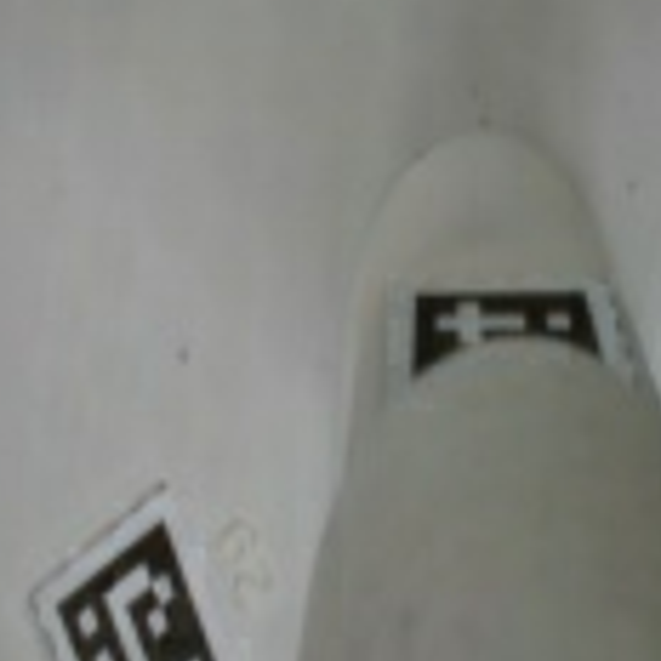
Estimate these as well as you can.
The estimated distance from the surface at (82, 407) to the surface at (71, 641) is 2.3 cm.
The surface at (71, 641) is at a depth of 15.2 cm.
In the real scene, the surface at (327, 128) and the surface at (304, 509) are separated by 3.5 cm, point to point.
In this image, the depth of the surface at (25, 549) is roughly 15.0 cm.
The distance of the surface at (168, 584) from the surface at (162, 344) is about 2.3 cm.
The surface at (168, 584) sits 14.9 cm from the camera.
